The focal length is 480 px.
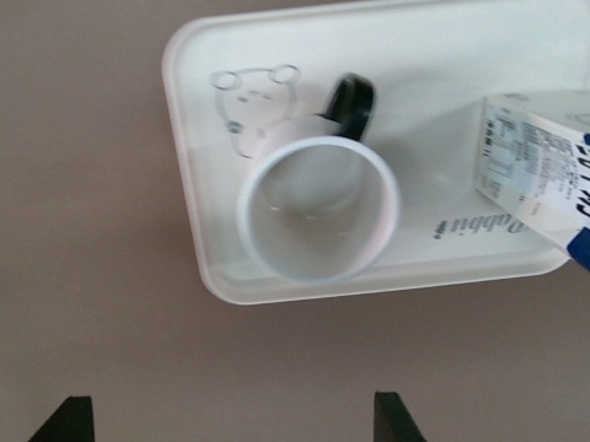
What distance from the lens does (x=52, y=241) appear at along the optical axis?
36.8 centimetres

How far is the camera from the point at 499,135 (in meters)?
0.339

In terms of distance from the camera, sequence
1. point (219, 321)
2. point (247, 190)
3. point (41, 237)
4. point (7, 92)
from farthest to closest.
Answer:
point (219, 321) → point (41, 237) → point (7, 92) → point (247, 190)

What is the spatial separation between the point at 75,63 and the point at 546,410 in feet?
1.709

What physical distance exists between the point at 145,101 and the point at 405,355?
31.1cm

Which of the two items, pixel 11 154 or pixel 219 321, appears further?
pixel 219 321

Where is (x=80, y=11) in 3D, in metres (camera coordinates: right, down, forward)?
(-0.142, -0.139, 0.306)

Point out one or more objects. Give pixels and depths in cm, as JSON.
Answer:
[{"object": "cup", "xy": [318, 208], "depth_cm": 37.5}]

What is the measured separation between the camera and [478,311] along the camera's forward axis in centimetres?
42.5

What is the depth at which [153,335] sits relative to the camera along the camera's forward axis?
1.344 feet

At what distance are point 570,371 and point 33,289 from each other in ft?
1.613

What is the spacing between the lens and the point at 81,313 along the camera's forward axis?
1.298ft

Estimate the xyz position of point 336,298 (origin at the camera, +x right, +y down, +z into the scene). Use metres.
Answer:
(0.035, 0.067, 0.410)

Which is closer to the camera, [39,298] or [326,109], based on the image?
[326,109]

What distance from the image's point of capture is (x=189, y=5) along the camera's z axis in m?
0.311

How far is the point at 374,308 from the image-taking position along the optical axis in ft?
1.368

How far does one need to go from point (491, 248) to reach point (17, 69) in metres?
0.384

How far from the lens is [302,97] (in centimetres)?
33.9
